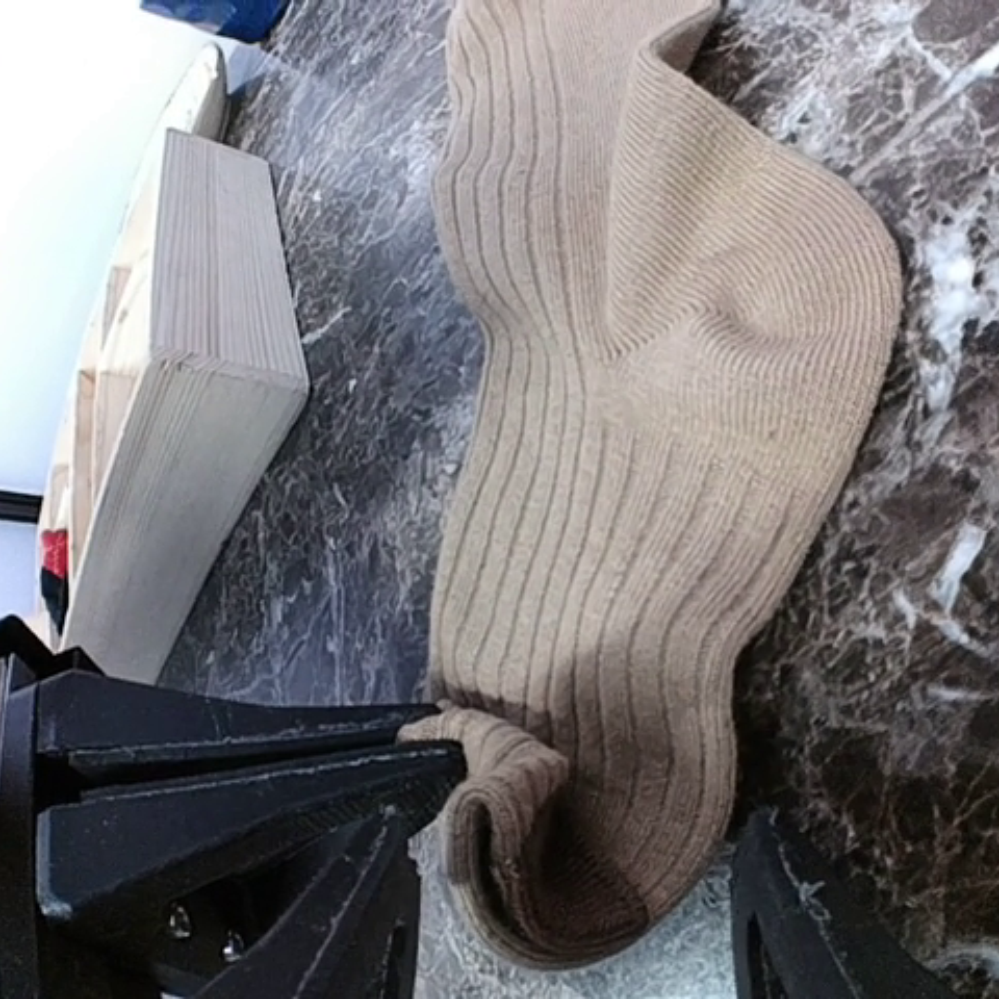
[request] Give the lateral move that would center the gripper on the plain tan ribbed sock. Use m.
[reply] 0.016 m right.
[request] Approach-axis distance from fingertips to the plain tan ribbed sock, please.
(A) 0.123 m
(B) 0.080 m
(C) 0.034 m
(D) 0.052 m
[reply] D
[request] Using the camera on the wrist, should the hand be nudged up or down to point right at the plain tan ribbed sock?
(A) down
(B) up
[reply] B
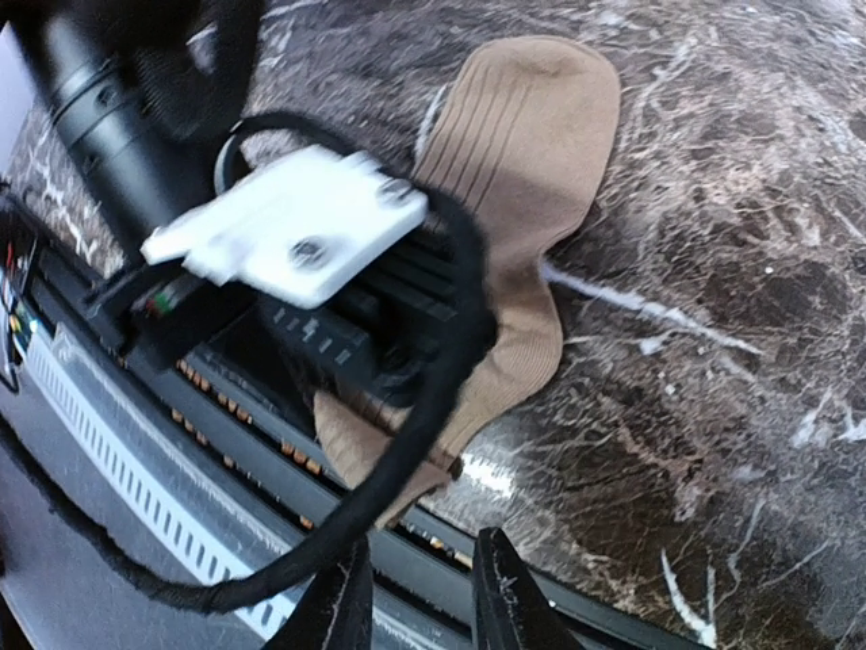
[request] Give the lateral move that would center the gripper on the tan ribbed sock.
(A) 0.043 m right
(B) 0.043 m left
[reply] A
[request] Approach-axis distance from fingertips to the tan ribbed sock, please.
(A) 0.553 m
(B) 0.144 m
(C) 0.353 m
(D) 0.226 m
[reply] B
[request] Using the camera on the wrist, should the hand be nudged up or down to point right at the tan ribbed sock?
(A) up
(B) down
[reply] A
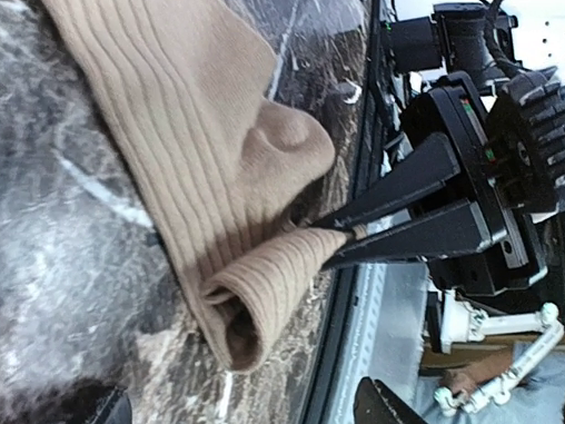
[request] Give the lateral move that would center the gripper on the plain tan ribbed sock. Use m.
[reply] 0.008 m left.
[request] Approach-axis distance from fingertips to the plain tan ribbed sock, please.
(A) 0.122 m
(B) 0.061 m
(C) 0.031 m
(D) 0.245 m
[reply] B
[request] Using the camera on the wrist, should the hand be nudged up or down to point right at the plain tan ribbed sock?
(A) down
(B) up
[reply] B
